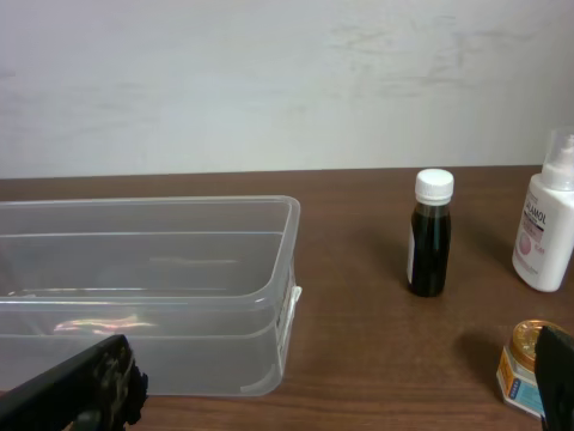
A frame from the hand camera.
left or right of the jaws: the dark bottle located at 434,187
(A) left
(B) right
(B) right
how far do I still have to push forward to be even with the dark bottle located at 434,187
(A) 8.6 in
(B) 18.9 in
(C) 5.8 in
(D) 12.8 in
(A) 8.6 in
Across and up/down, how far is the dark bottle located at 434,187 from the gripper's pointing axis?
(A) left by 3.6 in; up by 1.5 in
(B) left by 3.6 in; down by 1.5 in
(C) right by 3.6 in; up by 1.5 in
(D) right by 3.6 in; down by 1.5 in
(D) right by 3.6 in; down by 1.5 in
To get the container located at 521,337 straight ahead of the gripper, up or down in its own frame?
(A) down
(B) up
(A) down
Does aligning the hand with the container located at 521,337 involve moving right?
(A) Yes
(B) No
(A) Yes
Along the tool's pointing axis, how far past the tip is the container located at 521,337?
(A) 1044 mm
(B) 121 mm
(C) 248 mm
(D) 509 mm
(B) 121 mm
